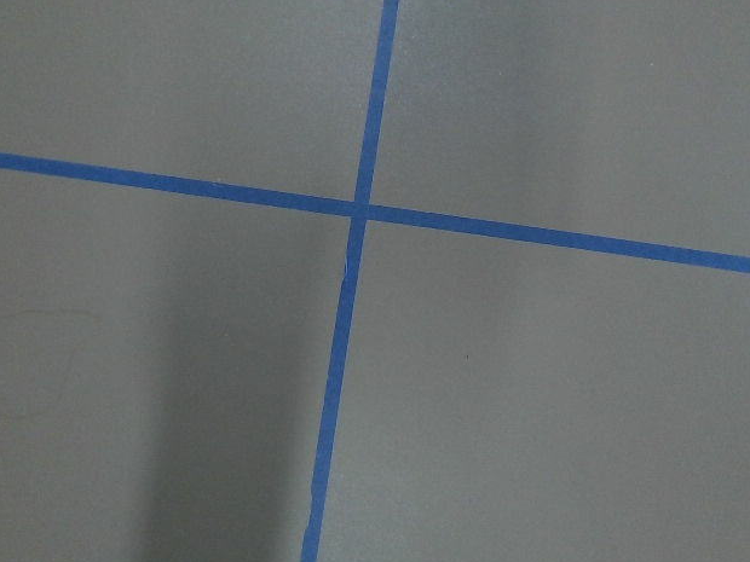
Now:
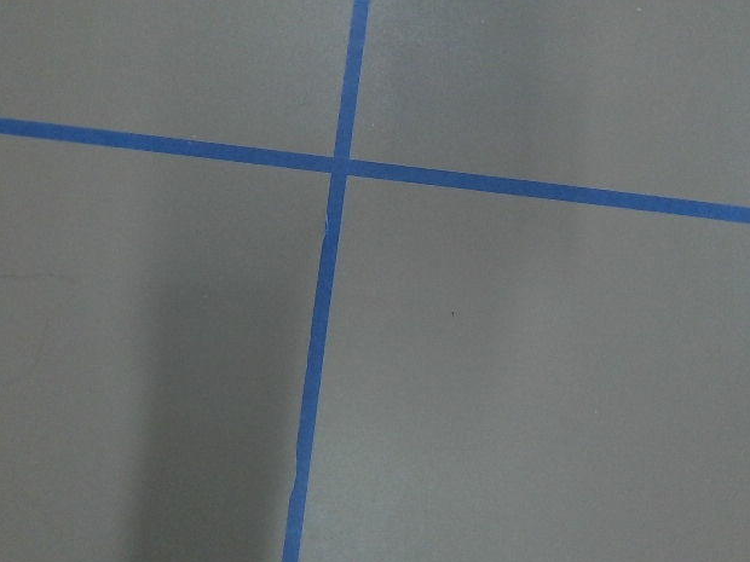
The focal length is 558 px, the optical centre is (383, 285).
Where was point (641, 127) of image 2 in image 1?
[649, 179]
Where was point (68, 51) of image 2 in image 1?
[97, 93]
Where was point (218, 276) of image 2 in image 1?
[239, 315]
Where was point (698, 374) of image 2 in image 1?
[701, 417]
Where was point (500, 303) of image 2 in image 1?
[512, 346]
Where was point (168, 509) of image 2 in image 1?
[185, 542]
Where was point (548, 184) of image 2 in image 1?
[560, 232]
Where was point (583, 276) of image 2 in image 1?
[592, 321]
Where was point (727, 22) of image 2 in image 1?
[732, 80]
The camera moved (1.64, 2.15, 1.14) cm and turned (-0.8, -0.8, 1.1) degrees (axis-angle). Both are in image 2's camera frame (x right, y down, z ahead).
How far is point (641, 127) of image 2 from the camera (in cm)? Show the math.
Same point in image 1: (649, 179)
Lens distortion: small
Without the rotation = (649, 179) rotated by (0.8, 0.8, -1.1) degrees = (657, 165)
Disparity in y = 165 - 127 = 38 px
Pixels from centre = 165 - 285 = -120 px
Depth = (focal length × move down - pixels from centre × move ahead) / disparity = (558 × 2.15 - (-120) × 1.14) / 38 = (1199.7 - (-136.8)) / 38 = 1336.5 / 38 = 35.2 cm
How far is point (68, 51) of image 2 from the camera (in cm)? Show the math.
Same point in image 1: (97, 93)
Lens distortion: small
Without the rotation = (97, 93) rotated by (0.8, 0.8, -1.1) degrees = (102, 91)
Disparity in y = 91 - 51 = 40 px
Pixels from centre = 91 - 285 = -194 px
Depth = (focal length × move down - pixels from centre × move ahead) / disparity = (558 × 2.15 - (-194) × 1.14) / 40 = (1199.7 - (-221.16)) / 40 = 1420.86 / 40 = 35.5 cm
